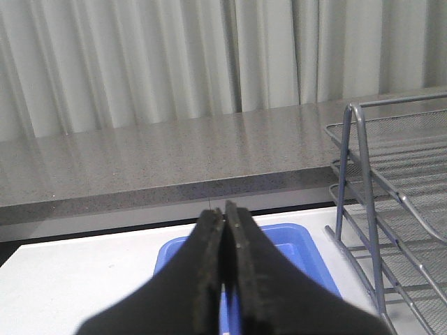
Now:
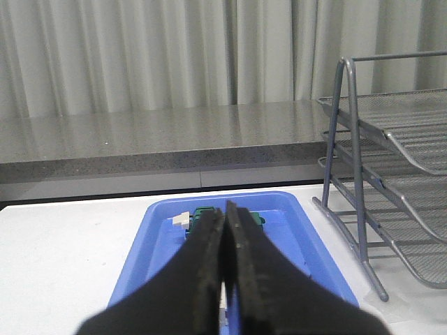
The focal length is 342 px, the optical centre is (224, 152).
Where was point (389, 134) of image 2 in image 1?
[404, 197]
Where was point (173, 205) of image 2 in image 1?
hidden
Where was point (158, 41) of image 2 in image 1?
[157, 53]
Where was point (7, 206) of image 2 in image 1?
[20, 247]
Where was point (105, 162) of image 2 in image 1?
[114, 198]
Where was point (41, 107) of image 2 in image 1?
[46, 126]
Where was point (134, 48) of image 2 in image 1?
[134, 62]
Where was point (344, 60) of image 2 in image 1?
[352, 107]
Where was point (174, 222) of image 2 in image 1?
hidden
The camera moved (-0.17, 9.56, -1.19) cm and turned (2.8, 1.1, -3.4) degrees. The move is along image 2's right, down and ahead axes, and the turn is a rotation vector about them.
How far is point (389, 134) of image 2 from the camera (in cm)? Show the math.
In image 1: (404, 197)
Lens distortion: small
Corrected for the turn = (404, 197) rotated by (-2.8, -1.1, 3.4) degrees = (394, 224)
Shift in y = 224 − 134 = 90 px
Pixels from centre = 224 − 152 = 72 px
Depth = (focal length × move down − pixels from centre × move ahead) / shift = (342 × 9.56 − 72 × (-1.19)) / 90 = (3269.52 − (-85.68)) / 90 = 3355.2 / 90 = 37.3 cm
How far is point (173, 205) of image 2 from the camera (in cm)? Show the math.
In image 1: hidden, so can't triangulate
Estimated depth ≈ 61.9 cm
